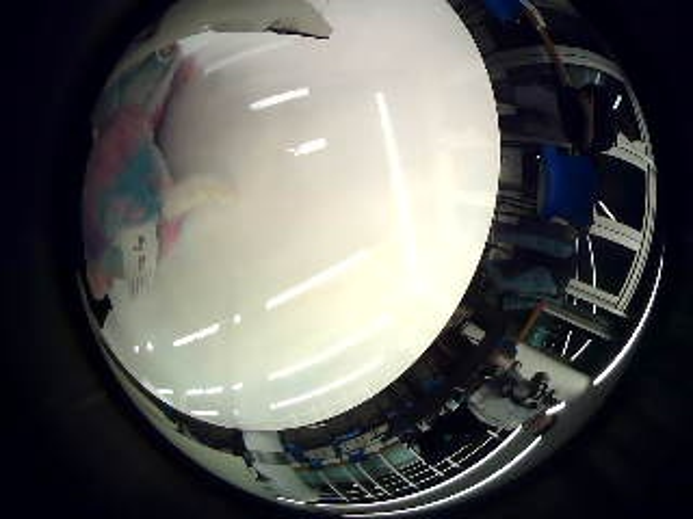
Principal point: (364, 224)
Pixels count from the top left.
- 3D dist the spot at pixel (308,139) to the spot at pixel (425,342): 0.332 metres
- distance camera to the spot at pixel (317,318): 0.124 metres
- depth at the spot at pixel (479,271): 1.611 metres
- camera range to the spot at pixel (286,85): 0.075 metres
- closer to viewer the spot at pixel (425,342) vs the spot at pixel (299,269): the spot at pixel (299,269)
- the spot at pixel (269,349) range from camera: 0.108 metres
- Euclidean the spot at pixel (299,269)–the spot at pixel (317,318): 0.053 metres
